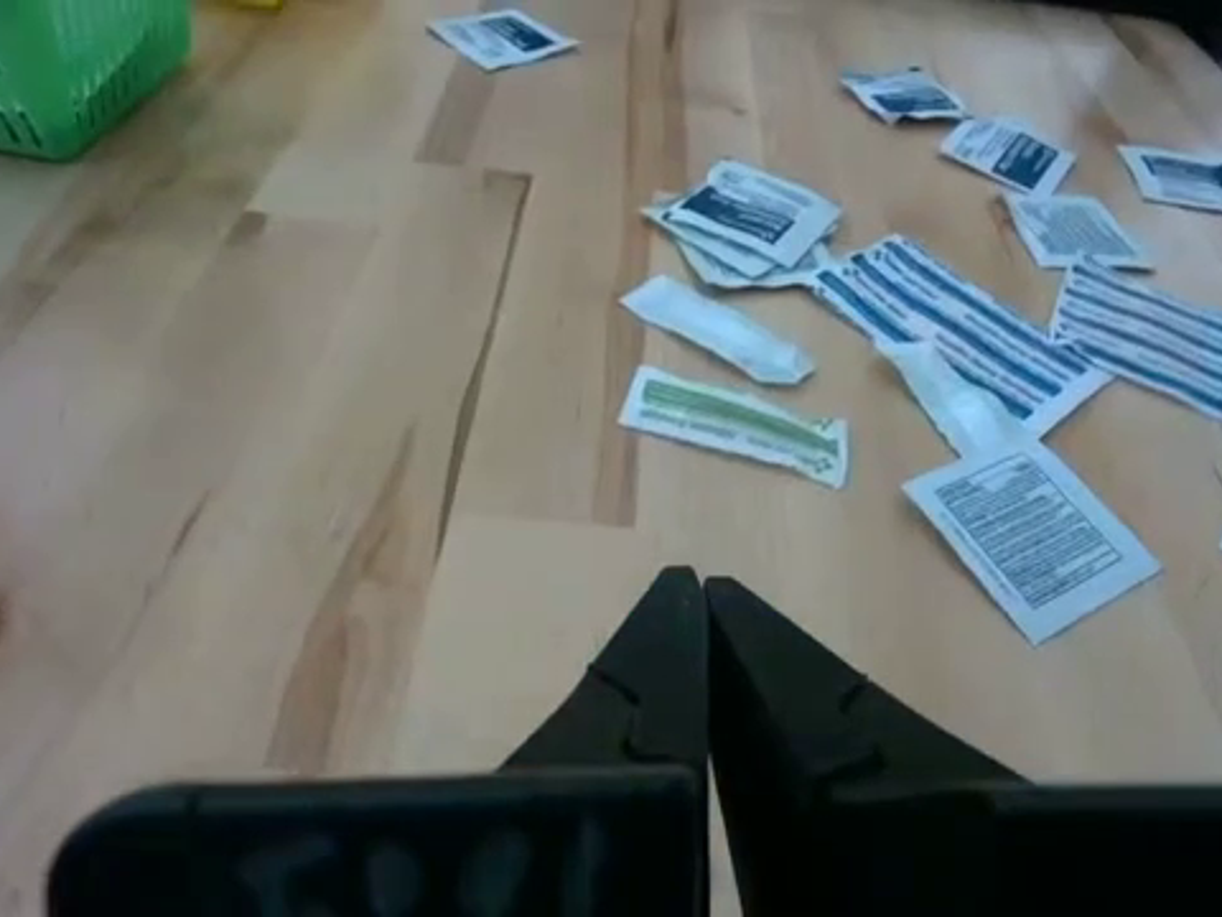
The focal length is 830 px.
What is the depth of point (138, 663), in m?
0.159
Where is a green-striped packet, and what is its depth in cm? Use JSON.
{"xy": [706, 416], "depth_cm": 22.3}
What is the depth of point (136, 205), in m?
0.257
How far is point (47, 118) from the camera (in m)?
0.253
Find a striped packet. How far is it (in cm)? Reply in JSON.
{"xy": [1164, 342], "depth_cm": 27.3}
